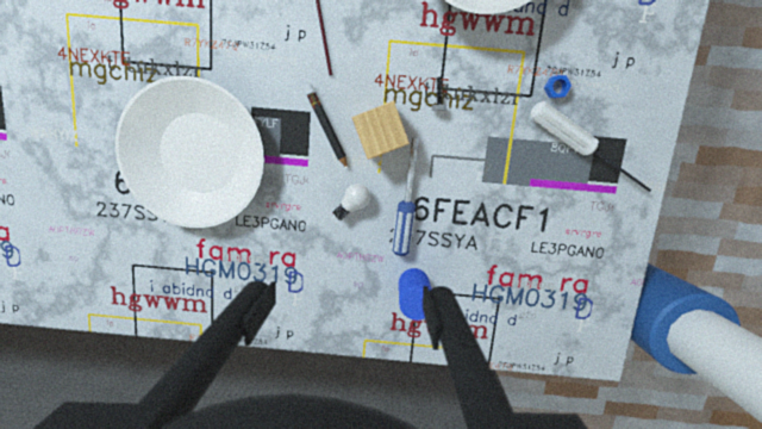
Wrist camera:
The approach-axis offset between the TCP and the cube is 191 millimetres.
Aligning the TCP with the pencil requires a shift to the left.
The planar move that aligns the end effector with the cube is 14 millimetres right and 72 millimetres up.
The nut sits 310 millimetres from the gripper's fingertips.
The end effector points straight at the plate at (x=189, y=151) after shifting 177 millimetres left and 52 millimetres up.
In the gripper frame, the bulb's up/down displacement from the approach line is 7 millimetres up.
